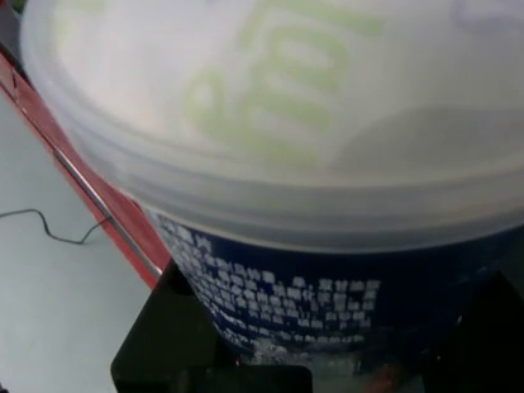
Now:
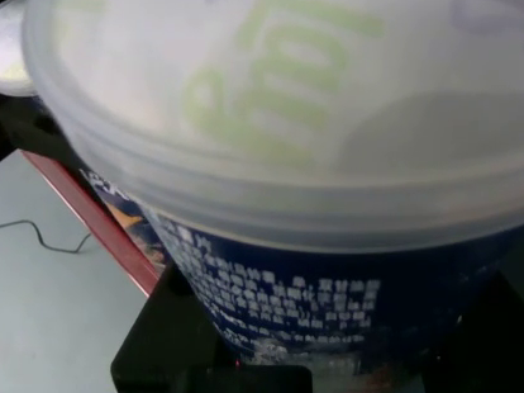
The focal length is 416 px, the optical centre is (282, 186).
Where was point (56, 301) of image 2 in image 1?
[59, 290]
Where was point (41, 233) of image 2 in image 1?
[47, 223]
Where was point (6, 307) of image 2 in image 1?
[10, 294]
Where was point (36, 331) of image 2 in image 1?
[38, 319]
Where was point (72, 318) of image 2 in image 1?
[75, 308]
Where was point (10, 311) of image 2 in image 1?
[14, 298]
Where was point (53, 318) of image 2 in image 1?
[56, 307]
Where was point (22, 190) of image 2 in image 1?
[31, 180]
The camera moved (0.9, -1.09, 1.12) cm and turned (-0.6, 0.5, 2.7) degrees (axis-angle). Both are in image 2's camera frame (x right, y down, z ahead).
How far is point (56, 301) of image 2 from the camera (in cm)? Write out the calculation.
Same point in image 1: (59, 290)
Lens distortion: small
Corrected for the turn = (59, 290) rotated by (0.6, -0.5, -2.7) degrees = (60, 296)
Parallax in y = 296 - 301 = -5 px, too small to triangulate
Depth ≈ 128.2 cm
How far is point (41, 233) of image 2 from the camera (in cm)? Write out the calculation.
Same point in image 1: (47, 223)
Lens distortion: small
Corrected for the turn = (47, 223) rotated by (0.6, -0.5, -2.7) degrees = (44, 230)
Parallax in x = 44 - 41 = 3 px, too small to triangulate
Depth ≈ 141.6 cm
